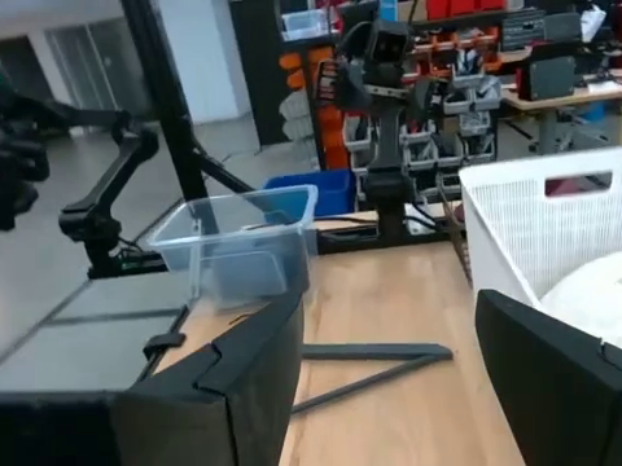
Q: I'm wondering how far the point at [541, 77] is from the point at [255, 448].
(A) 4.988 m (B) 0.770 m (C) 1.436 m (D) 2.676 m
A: D
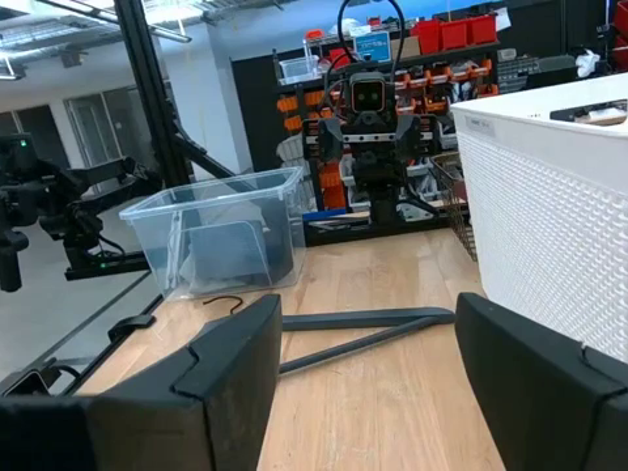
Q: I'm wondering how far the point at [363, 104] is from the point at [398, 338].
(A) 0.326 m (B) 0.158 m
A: A
